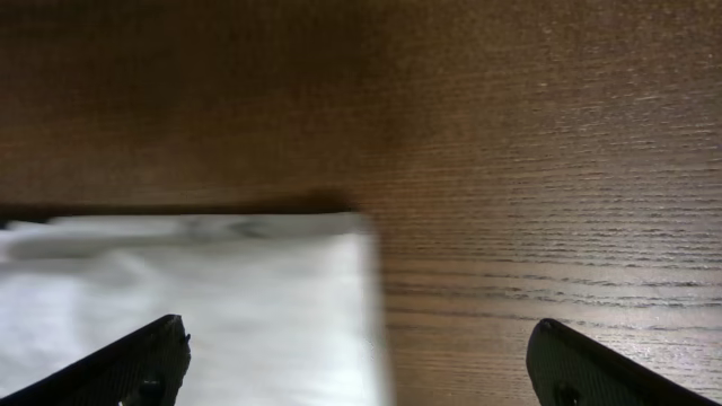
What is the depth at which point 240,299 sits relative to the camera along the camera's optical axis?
194 mm

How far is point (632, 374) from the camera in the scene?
0.064m

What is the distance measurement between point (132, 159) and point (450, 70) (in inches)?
6.25

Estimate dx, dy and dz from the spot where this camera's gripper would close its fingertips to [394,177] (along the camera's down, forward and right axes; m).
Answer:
(-0.045, 0.062, 0.016)

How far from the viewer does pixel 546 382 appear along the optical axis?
0.087 meters

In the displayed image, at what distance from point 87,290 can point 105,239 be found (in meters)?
0.041

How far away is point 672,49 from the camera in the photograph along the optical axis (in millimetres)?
122

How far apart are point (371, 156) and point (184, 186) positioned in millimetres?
96

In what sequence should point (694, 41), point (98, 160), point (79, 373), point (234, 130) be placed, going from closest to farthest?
point (79, 373) → point (694, 41) → point (234, 130) → point (98, 160)

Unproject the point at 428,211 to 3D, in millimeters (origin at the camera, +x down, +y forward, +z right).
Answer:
(4, 157, 30)

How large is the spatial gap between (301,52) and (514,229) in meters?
0.114

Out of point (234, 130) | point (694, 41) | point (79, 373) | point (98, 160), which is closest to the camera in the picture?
point (79, 373)

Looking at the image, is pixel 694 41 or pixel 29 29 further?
pixel 29 29

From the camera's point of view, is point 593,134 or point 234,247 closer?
point 593,134

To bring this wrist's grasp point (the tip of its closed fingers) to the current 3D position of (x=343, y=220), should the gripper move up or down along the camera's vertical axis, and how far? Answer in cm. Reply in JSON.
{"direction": "up", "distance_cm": 2.6}

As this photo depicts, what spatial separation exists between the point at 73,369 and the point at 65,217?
18.4cm

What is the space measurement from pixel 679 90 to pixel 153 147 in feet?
0.717

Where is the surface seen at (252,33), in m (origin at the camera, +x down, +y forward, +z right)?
(-0.071, 0.152, -0.044)

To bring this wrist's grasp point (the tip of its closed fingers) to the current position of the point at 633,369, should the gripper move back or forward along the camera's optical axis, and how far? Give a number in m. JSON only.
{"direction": "back", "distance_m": 0.029}

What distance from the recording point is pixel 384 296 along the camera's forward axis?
174 millimetres

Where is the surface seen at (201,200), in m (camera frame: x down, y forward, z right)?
(-0.001, 0.182, -0.078)

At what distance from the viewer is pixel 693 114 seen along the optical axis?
12.6cm

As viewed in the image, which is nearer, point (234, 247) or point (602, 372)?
point (602, 372)

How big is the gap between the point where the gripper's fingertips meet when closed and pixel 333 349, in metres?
0.104

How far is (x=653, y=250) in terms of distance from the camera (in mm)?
141

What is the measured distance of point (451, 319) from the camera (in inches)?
6.66

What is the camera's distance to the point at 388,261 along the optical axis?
0.168 meters
